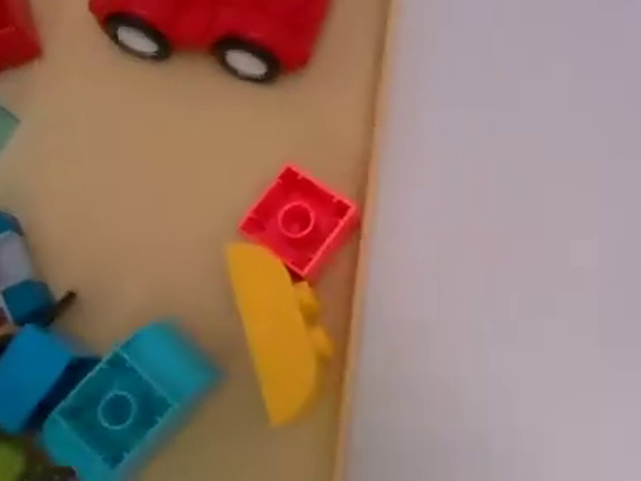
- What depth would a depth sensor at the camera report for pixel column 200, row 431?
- 24.5 cm
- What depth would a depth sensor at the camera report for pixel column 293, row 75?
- 28.3 cm
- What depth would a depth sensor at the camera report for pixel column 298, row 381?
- 21.3 cm
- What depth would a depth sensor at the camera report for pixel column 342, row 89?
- 27.8 cm
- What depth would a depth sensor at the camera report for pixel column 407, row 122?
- 27.1 cm
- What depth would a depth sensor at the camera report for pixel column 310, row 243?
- 23.8 cm
